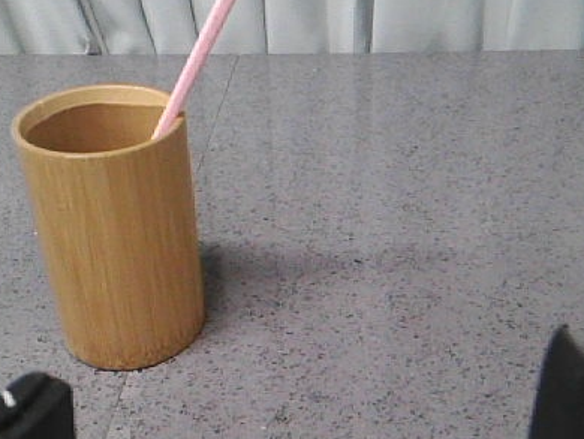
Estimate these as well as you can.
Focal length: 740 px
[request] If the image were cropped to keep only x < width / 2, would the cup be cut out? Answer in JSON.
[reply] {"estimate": "no"}
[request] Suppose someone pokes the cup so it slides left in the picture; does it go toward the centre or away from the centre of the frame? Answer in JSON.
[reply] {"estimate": "away from the centre"}
